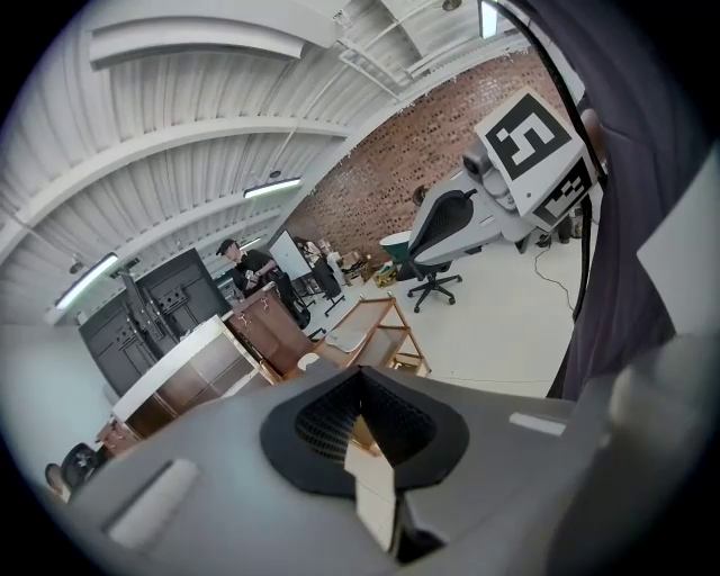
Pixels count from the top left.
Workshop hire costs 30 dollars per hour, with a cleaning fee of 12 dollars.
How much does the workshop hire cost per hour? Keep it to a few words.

30 dollars per hour

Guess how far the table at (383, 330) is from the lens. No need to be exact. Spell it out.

One hundred eight centimetres

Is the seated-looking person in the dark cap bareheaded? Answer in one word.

No

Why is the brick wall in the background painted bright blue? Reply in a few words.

It's reddish-brown, not blue.

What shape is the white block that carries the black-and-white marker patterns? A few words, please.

A cube

